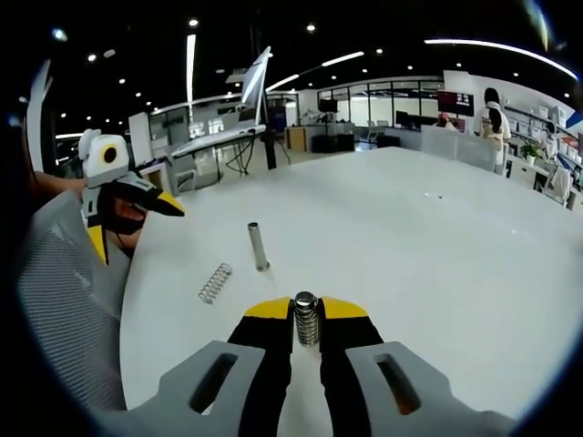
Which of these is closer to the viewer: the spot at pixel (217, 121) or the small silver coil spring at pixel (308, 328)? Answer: The nearer one is the small silver coil spring at pixel (308, 328).
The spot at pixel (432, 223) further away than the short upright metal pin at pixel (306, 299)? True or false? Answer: True
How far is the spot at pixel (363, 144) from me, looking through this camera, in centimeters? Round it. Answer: About 495 centimeters.
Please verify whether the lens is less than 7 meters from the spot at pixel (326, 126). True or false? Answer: True
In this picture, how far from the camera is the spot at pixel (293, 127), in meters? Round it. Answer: It's 4.99 meters away.
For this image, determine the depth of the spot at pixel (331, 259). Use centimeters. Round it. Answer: I'd say 23 centimeters.
